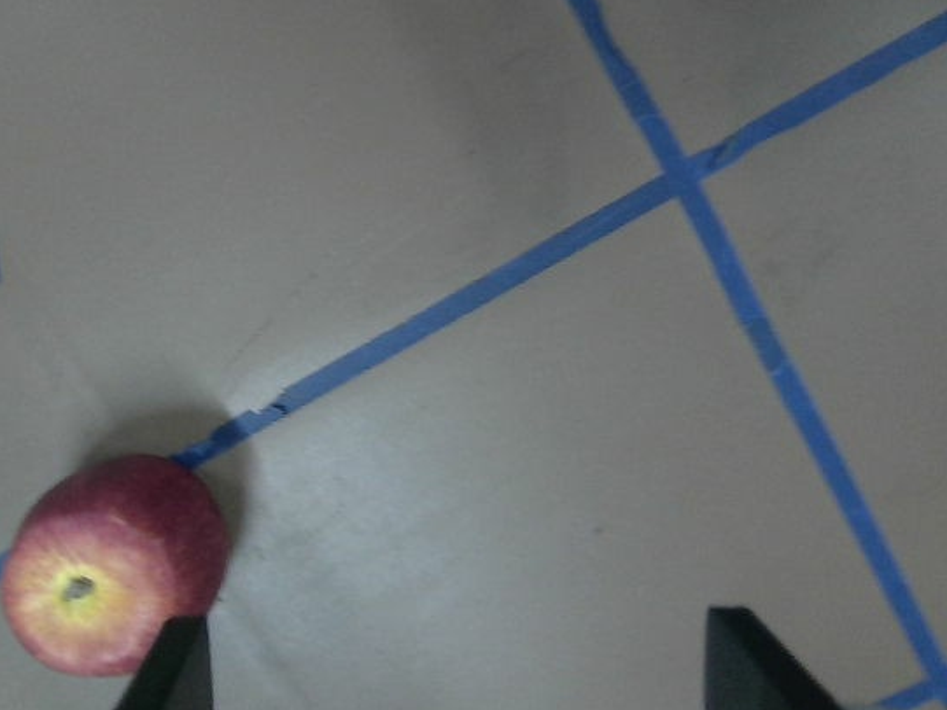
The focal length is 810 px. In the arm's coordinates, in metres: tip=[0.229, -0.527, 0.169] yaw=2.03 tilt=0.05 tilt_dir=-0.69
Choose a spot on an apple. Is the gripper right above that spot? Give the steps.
Apple: pixel (121, 546)
Spot straight below the gripper: (442, 425)
Gap right in the picture ≈ -0.111 m
Gap up in the picture ≈ -0.029 m
Picture right, in the arm's axes = (cos(yaw), sin(yaw)) = (cos(2.03), sin(2.03)) = (-0.443, 0.896)
Picture up, in the arm's axes = (-sin(yaw), cos(yaw)) = (-0.896, -0.443)
Move = gap right * picture right + gap up * picture up = -0.111 * (-0.443, 0.896) + (-0.029) * (-0.896, -0.443) = (0.075, -0.087) m
New position = tip + move = (0.229, -0.527) + (0.075, -0.087) = (0.304, -0.614) m
Distance to move = sqrt(0.075^2 + (-0.087)^2) = 0.115 m
Lined up (within 0.02 m)? 0.115 >= 0.02, so no
